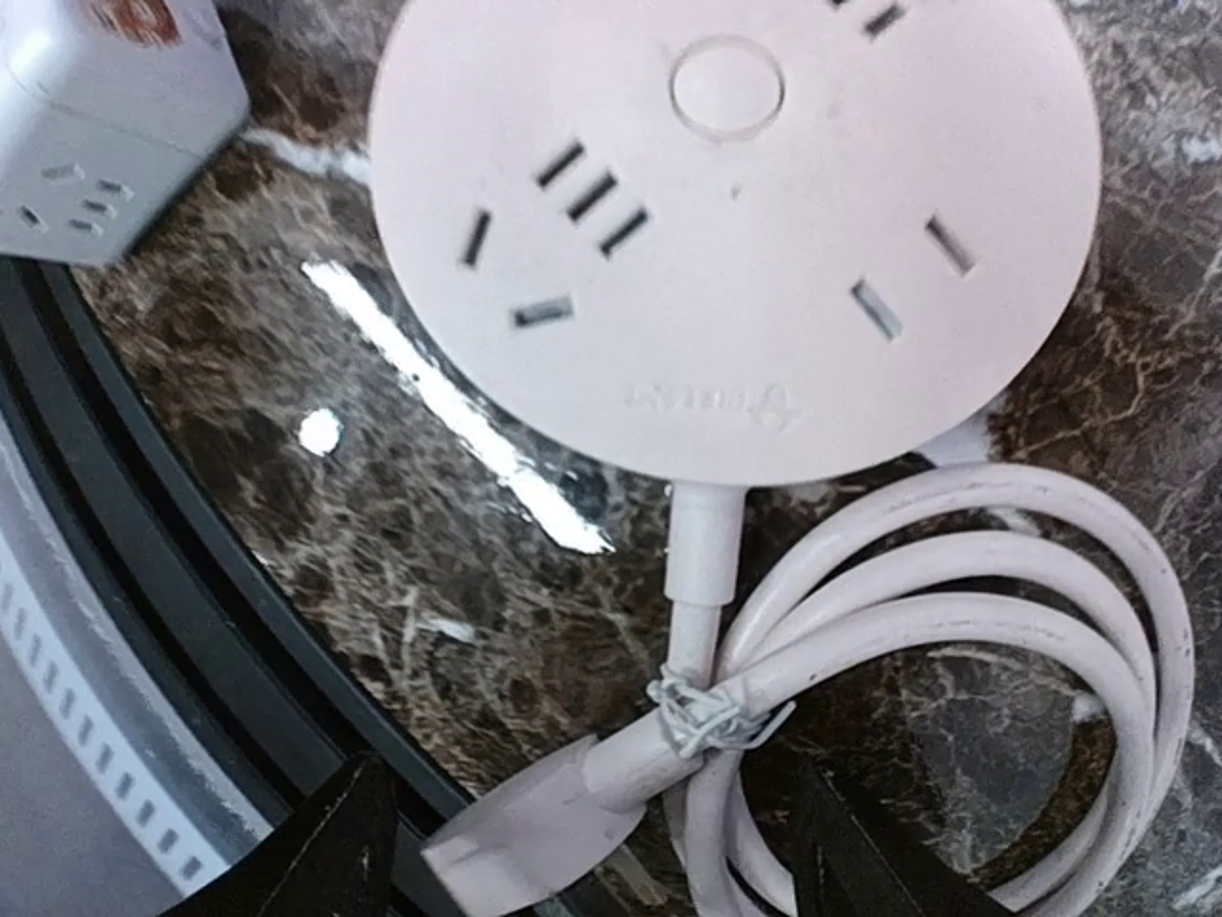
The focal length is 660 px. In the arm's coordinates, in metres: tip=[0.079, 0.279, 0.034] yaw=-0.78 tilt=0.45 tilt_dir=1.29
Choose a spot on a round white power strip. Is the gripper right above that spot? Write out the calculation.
Round white power strip: at (732, 239)
Where the gripper would land: (595, 792)
Gap right in the picture ≈ 0.021 m
Gap up in the picture ≈ 0.078 m
Picture right, in the arm's axes = (cos(yaw), sin(yaw)) = (cos(-0.78), sin(-0.78)) = (0.711, -0.703)
Picture up, in the arm's axes = (-sin(yaw), cos(yaw)) = (0.703, 0.711)
Move = gap right × picture right + gap up × picture up = 0.021 × (0.711, -0.703) + 0.078 × (0.703, 0.711) = (0.070, 0.041) m
Goal = tip + move = (0.079, 0.279) + (0.070, 0.041) = (0.149, 0.320) m
Length of the move = √(0.070² + 0.041²) = 0.081 m
Lined up (within 0.02 m)? 0.081 ≥ 0.02, so no
